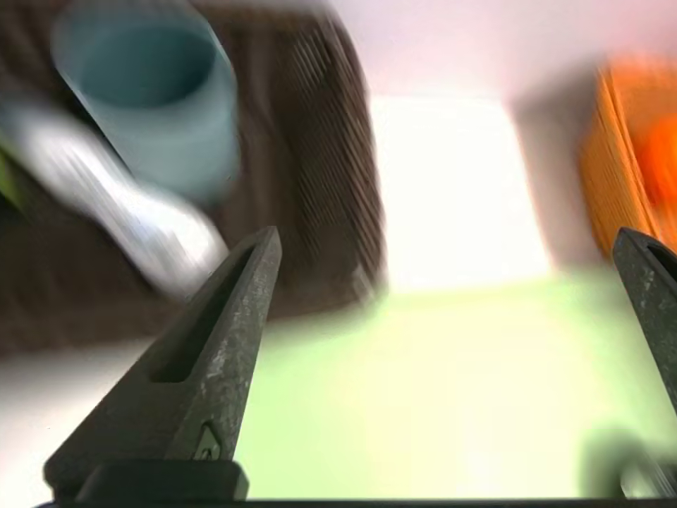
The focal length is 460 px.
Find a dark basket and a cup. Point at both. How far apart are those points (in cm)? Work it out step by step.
Dark basket: at (55, 293), depth ≈ 28.4 cm
Cup: at (139, 57), depth ≈ 26.0 cm
Gap in the image plane ≈ 15.4 cm
Depth gap = 28.4 − 26.0 = 2.4 cm
Distance = √(gap in the image plane² + depth gap²) = √(15.4² + 2.4²) = 15.6 cm
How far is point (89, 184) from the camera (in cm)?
26.1
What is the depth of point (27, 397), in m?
0.27
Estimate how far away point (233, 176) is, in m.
0.34
